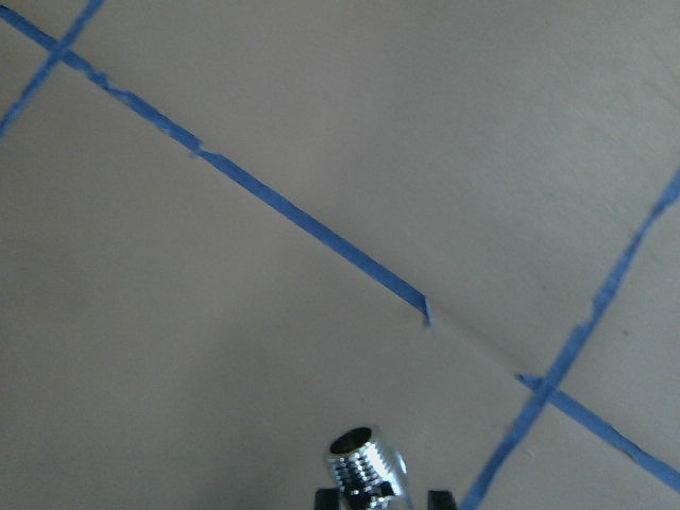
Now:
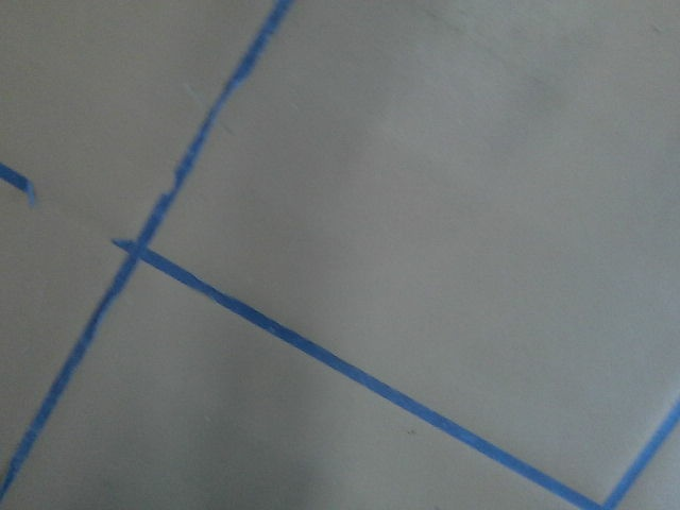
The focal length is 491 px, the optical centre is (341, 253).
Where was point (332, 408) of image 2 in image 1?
out of view
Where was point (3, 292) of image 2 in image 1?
[380, 426]
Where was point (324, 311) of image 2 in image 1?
out of view
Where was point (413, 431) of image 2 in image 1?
out of view
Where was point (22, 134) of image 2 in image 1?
[429, 248]
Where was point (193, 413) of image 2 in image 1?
out of view
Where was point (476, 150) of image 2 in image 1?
out of view
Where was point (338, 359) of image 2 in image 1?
out of view
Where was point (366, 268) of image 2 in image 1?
out of view
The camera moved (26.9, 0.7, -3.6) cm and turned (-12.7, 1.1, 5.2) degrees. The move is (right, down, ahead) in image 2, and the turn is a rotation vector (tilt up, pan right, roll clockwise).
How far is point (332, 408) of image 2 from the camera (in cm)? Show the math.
In image 1: out of view, so can't triangulate
Estimated depth ≈ 36.1 cm
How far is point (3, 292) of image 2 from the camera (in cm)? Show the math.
In image 1: (380, 426)
Lens distortion: small
Corrected for the turn = (380, 426) rotated by (12.7, -1.1, -5.2) degrees = (379, 307)
Parallax in x = 379 − 3 = 376 px
Pixels from centre = 379 − 341 = 38 px
Depth = (focal length × move right − pixels from centre × move ahead) ÷ parallax = (491 × 26.9 − 38 × (-3.6)) ÷ 376 = (13207.9 − (-136.8)) ÷ 376 = 13344.7 ÷ 376 = 35.5 cm
